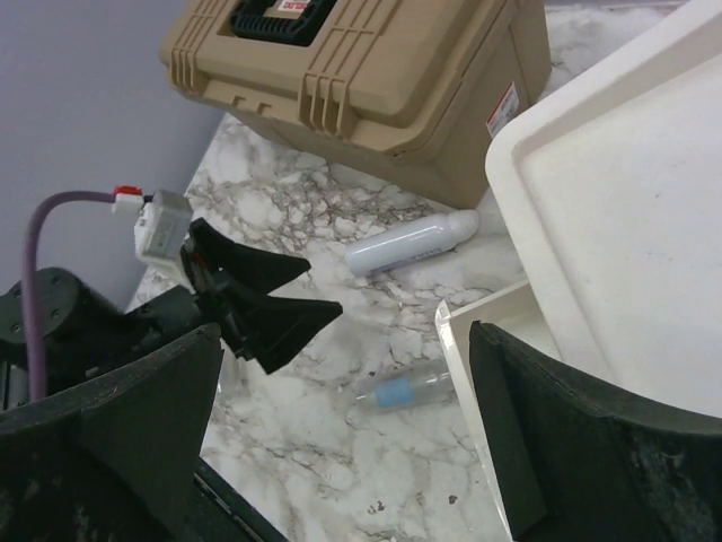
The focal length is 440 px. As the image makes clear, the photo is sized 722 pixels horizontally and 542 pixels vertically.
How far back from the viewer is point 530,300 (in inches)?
16.29

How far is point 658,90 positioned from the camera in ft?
0.690

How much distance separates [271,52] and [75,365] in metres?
0.326

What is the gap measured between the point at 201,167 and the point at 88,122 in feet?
0.616

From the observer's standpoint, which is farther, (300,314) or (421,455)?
(421,455)

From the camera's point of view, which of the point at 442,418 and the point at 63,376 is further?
the point at 442,418

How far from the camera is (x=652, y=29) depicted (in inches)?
7.80

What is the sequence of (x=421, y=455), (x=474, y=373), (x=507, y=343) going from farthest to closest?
(x=421, y=455) > (x=474, y=373) > (x=507, y=343)

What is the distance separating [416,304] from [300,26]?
31.0 centimetres

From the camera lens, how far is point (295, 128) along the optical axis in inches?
17.81

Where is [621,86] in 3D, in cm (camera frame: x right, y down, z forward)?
(12.2, -8.9, 20.7)

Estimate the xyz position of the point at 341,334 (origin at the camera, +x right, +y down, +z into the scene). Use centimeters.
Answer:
(-2.9, 7.5, 54.9)

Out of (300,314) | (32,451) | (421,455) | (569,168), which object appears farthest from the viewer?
(421,455)

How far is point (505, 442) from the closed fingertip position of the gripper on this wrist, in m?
0.060

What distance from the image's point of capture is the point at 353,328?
543 mm

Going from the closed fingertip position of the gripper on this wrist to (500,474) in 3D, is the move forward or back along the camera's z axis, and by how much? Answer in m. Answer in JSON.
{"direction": "back", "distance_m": 0.030}

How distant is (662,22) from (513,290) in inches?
8.93

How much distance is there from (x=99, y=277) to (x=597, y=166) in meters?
0.830

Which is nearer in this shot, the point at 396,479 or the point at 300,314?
the point at 300,314

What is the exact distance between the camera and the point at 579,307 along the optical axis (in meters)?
0.191

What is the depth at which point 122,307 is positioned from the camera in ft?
2.755

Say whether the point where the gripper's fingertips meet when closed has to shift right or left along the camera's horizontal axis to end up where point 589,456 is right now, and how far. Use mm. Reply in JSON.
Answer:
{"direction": "right", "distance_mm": 42}

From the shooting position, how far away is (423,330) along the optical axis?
19.51 inches

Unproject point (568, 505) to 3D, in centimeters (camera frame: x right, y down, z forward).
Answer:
(3.7, 4.2, 7.9)

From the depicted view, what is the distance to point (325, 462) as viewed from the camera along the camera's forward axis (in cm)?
50.5

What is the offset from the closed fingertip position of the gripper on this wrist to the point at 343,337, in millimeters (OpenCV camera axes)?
(-20, 58, 397)

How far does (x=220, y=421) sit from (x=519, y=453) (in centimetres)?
57.4
